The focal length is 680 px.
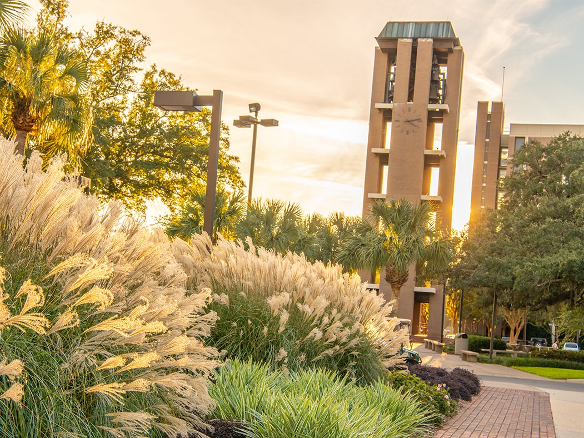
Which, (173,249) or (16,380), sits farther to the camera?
(173,249)

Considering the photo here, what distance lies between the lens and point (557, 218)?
2652 cm

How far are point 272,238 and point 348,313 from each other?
16.9m

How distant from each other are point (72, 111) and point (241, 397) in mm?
14797

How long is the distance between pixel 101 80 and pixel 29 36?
9212 millimetres

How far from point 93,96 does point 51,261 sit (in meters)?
23.8

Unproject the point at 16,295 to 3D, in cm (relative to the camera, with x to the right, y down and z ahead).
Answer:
(-134, 37, 325)

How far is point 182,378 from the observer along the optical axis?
13.9ft

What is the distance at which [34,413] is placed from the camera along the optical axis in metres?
3.33

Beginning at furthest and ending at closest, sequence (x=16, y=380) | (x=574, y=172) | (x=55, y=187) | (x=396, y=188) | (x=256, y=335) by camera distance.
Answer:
(x=396, y=188) > (x=574, y=172) > (x=256, y=335) > (x=55, y=187) > (x=16, y=380)

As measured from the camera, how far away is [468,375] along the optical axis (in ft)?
45.6

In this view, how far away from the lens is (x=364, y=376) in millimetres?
9064

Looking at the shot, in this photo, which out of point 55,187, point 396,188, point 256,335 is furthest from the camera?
point 396,188

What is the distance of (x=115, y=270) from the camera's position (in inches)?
172

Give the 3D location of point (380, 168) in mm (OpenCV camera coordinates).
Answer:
(6719, -3855, 52091)

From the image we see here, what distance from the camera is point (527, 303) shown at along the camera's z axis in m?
30.7

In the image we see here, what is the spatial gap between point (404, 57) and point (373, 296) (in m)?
43.0

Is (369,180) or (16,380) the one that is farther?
(369,180)

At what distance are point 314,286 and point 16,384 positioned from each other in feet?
19.8

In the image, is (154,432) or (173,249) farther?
(173,249)

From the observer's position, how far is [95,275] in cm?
333

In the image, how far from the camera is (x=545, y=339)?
78645 mm

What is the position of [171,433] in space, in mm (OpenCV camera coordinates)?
(-765, 1360, 4289)
